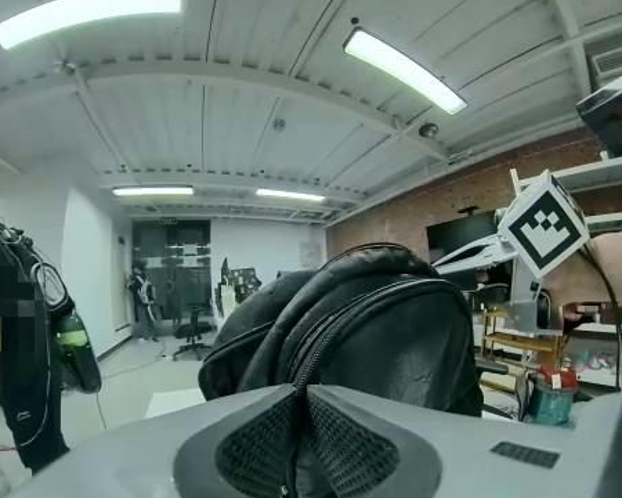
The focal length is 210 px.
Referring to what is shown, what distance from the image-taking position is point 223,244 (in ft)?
14.02

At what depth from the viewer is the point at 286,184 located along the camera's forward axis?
12.439ft

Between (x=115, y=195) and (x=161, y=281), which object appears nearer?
(x=115, y=195)

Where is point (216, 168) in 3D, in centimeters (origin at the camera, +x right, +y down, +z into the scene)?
(-146.8, -131.5, 310.0)

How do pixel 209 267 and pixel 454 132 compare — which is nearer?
pixel 454 132

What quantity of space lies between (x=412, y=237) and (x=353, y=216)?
1729 millimetres

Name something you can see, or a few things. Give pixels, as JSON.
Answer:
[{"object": "zipper", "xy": [318, 331]}]

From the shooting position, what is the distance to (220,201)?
388.6cm

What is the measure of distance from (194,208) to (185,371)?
320.5cm

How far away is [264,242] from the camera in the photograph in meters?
4.62

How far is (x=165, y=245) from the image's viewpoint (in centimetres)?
383.3

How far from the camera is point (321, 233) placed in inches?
201.21

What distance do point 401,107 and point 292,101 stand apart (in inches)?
46.36

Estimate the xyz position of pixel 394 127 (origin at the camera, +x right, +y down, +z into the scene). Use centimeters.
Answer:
(94.1, -139.6, 220.4)

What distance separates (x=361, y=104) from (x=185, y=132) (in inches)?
78.72

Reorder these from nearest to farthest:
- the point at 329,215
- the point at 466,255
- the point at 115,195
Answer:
the point at 466,255 → the point at 115,195 → the point at 329,215

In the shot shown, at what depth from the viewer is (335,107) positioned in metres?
1.88

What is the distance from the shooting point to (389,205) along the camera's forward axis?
3912 millimetres
